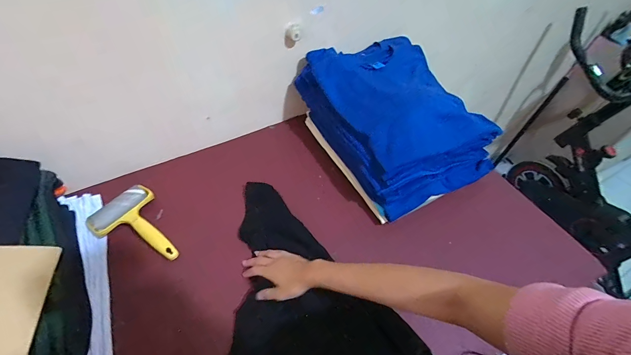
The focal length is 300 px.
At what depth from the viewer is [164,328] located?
0.486 meters

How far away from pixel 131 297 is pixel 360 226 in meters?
0.421

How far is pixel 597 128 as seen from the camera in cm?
127.1

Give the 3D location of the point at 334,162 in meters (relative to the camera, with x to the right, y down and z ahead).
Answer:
(0.042, -0.035, 0.672)

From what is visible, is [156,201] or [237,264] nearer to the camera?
[237,264]

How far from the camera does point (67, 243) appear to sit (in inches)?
19.10

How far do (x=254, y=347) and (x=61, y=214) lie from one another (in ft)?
1.312

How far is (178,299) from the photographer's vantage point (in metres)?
0.513

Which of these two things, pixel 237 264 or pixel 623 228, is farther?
pixel 623 228

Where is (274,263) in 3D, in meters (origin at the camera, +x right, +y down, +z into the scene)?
(-0.068, 0.143, 0.493)

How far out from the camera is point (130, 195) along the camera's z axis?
0.585m

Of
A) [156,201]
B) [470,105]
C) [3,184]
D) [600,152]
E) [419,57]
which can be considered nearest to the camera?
[3,184]

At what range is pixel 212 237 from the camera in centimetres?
57.2

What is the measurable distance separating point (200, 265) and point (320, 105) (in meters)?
0.398

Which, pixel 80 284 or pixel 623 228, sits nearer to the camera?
pixel 80 284

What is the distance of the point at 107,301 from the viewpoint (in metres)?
0.486

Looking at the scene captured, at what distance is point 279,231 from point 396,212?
0.225m

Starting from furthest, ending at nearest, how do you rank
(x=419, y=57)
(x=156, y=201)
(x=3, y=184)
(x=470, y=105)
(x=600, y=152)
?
(x=470, y=105)
(x=600, y=152)
(x=419, y=57)
(x=156, y=201)
(x=3, y=184)

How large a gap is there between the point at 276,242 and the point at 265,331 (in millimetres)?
149

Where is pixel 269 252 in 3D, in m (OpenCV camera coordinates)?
(-0.079, 0.131, 0.518)

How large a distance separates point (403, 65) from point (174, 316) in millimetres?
665

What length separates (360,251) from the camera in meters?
0.577

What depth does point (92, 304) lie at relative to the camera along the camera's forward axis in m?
0.468
